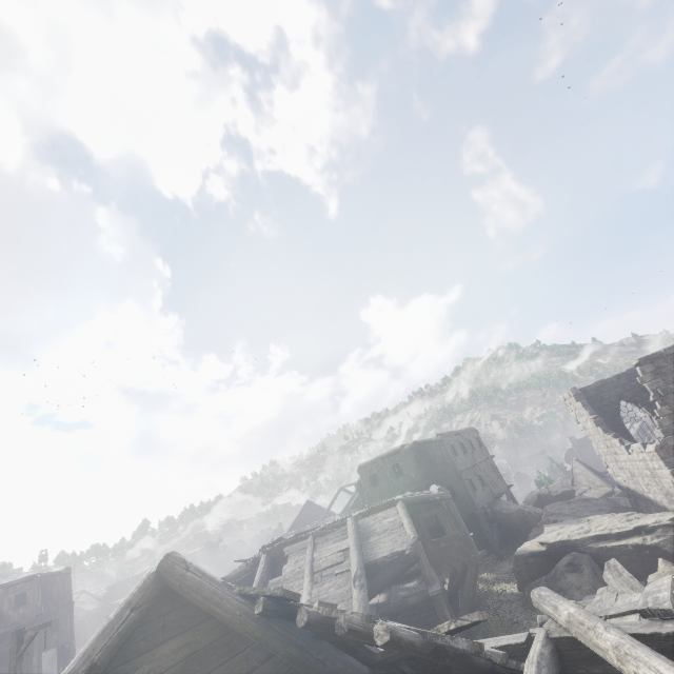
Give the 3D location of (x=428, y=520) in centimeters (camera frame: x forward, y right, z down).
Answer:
(2566, 694, 1399)

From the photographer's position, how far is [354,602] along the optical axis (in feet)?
37.4

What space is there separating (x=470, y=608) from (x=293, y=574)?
7645mm

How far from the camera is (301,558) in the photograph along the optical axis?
1506 cm

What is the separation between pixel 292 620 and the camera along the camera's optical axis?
214 inches

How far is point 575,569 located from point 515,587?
500cm

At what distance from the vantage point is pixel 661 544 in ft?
43.8

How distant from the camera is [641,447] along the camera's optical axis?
55.0 ft

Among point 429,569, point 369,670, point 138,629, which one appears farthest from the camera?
point 429,569

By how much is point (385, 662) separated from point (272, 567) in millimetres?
13078

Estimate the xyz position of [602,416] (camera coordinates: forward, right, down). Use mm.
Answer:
(21703, 17125, 5121)

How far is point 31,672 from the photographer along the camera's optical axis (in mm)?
21453

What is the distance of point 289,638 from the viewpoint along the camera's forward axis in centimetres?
513

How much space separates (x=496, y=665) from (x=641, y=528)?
45.6 feet

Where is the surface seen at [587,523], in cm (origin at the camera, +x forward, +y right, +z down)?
(1634, 1213, 907)

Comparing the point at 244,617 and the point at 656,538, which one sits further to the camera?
the point at 656,538

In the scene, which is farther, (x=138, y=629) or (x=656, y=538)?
(x=656, y=538)

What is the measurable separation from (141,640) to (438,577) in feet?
40.6

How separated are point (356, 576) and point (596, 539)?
11.1 metres

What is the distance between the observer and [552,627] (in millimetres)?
5992

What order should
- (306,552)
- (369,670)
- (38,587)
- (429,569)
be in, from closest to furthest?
(369,670) < (429,569) < (306,552) < (38,587)

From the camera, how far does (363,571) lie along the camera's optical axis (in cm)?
1280
